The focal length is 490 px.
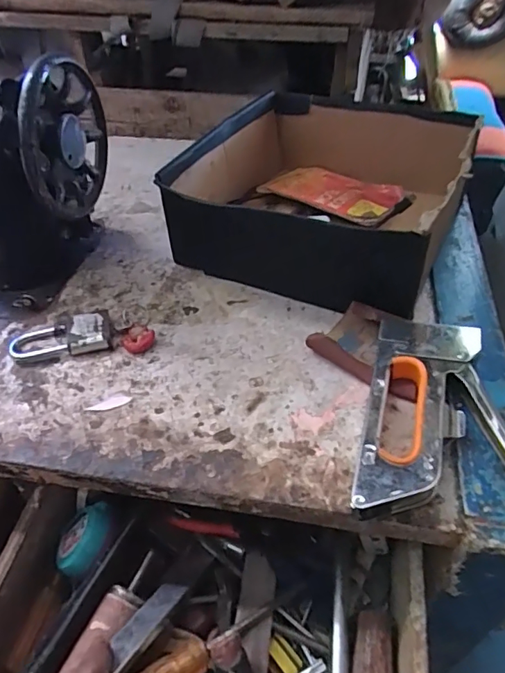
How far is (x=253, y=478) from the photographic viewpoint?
0.351m

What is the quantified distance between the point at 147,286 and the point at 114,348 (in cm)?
9.3

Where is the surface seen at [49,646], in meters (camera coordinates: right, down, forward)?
(-0.142, 0.217, 0.345)

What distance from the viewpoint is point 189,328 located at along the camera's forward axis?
465 mm

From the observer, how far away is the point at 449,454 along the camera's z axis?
0.351 m

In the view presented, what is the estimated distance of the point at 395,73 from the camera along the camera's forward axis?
1.516 meters

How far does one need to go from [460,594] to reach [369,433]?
135mm

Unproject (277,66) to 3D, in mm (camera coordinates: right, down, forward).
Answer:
(44, -479, 873)

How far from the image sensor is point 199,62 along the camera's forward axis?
2.862 ft

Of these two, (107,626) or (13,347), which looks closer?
(107,626)

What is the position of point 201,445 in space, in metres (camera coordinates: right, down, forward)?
(-0.039, 0.082, 0.373)

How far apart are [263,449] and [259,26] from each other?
72.3 centimetres

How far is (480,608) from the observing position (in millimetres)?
361

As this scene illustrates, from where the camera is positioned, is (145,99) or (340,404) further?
(145,99)

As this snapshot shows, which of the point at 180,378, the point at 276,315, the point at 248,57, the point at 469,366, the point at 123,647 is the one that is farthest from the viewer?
the point at 248,57

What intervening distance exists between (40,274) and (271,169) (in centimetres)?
33.8

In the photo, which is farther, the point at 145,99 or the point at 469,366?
the point at 145,99

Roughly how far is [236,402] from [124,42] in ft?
2.686

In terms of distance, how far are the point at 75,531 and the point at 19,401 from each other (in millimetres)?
120

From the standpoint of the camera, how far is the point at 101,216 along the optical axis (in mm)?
612

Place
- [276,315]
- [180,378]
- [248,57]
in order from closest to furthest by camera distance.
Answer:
[180,378], [276,315], [248,57]

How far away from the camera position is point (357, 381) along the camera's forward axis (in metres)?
0.414

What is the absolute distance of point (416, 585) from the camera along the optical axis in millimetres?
356
